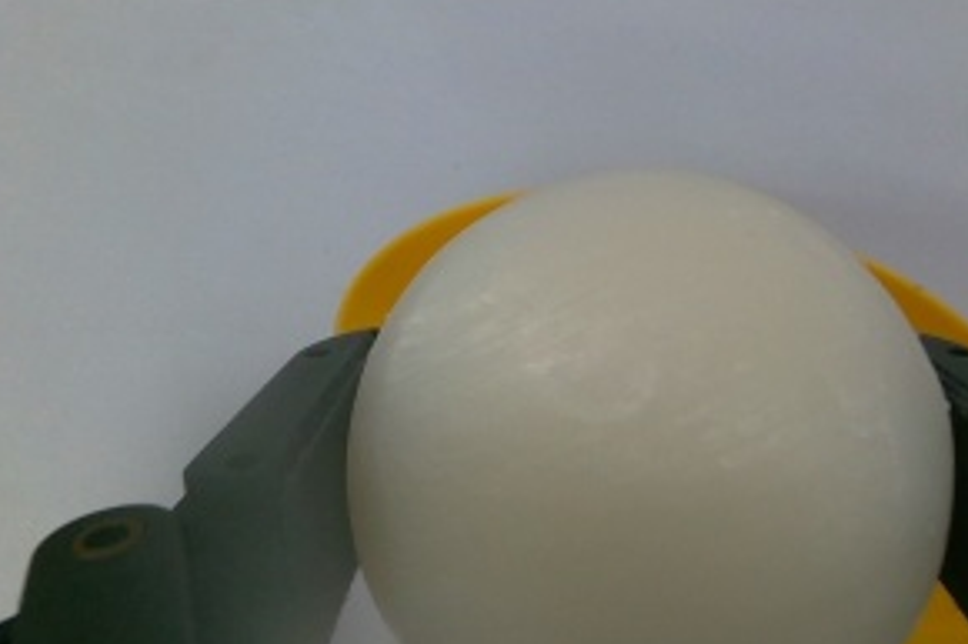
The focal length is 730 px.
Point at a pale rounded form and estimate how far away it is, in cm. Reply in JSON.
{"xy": [652, 428], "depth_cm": 6.8}
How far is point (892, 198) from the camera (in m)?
0.185
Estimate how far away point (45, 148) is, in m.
0.235
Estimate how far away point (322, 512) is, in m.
0.074
